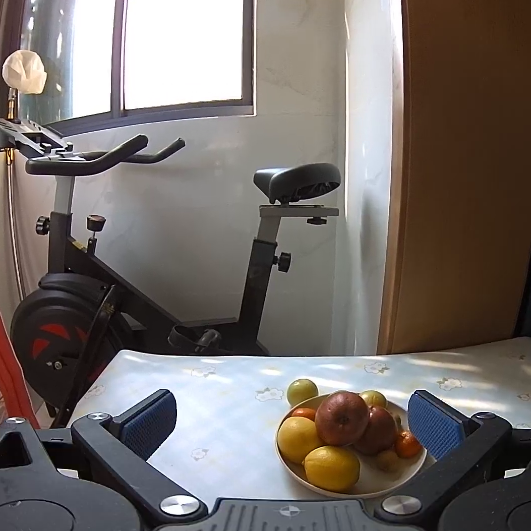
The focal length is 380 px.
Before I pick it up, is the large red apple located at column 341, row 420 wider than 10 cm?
no
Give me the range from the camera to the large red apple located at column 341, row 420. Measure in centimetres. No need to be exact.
The depth is 39 cm.
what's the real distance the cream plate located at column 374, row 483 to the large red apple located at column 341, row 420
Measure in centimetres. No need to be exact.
About 10 cm.
